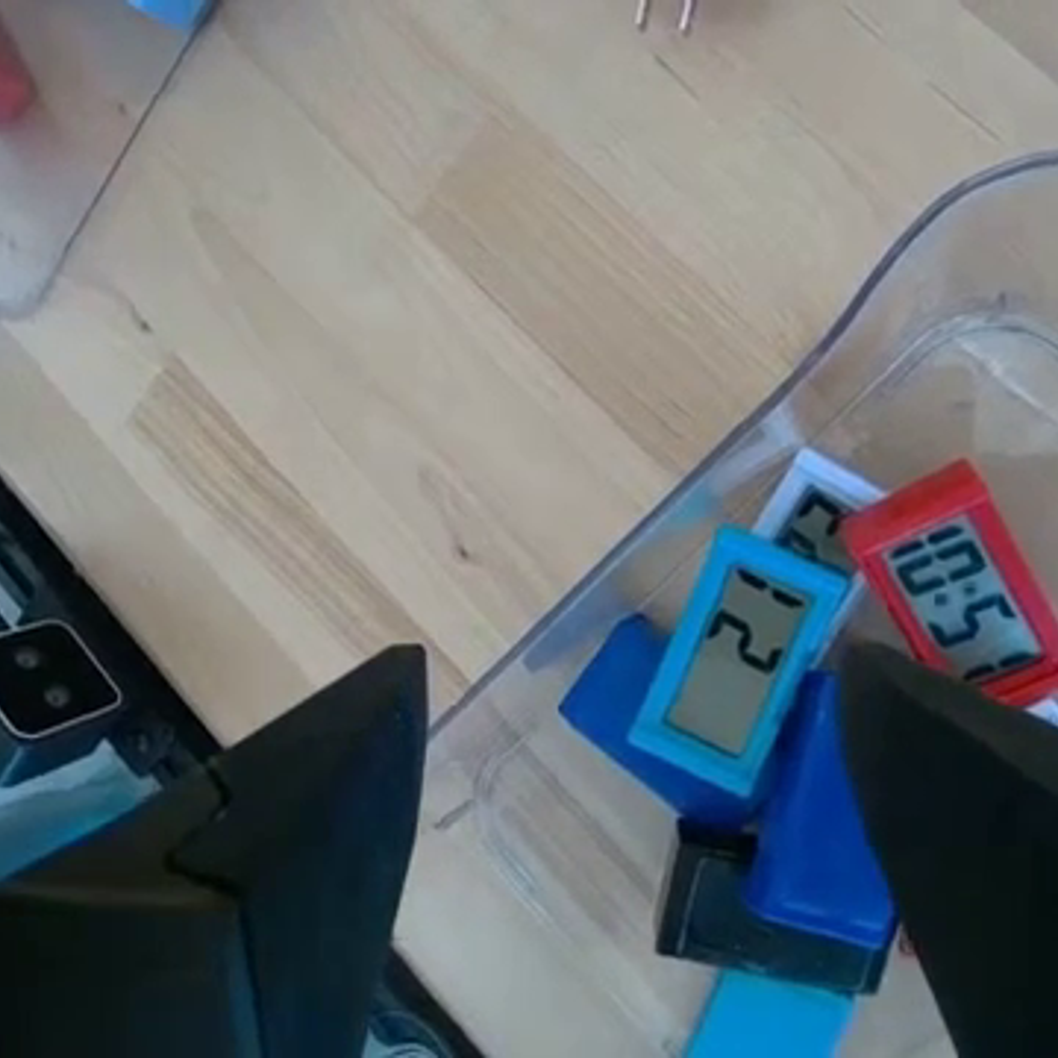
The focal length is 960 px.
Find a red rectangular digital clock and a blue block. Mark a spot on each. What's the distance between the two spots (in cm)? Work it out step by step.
Red rectangular digital clock: at (933, 548), depth ≈ 22.9 cm
Blue block: at (777, 1018), depth ≈ 26.8 cm
Gap in the image plane ≈ 13.7 cm
Depth gap = 26.8 - 22.9 = 3.9 cm
Straight-line distance = √(gap in the image plane² + depth gap²) = √(13.7² + 3.9²) = 14.2 cm
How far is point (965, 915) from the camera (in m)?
0.08
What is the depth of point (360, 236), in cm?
30.9
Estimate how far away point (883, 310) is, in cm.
25.8
